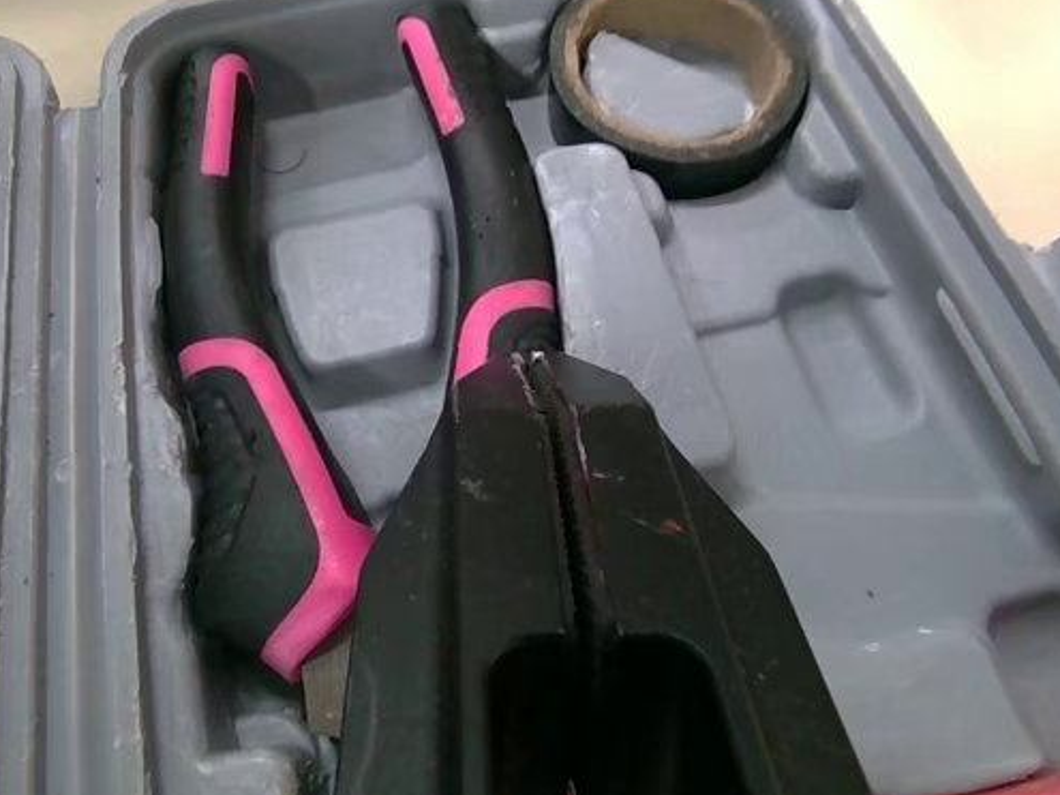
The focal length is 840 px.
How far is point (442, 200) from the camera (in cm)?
13.0
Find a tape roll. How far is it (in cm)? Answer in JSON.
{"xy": [690, 11], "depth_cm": 14.1}
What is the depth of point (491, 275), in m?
0.115
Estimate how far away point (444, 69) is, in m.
0.135
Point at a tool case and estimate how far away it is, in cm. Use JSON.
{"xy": [904, 388], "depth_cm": 10.9}
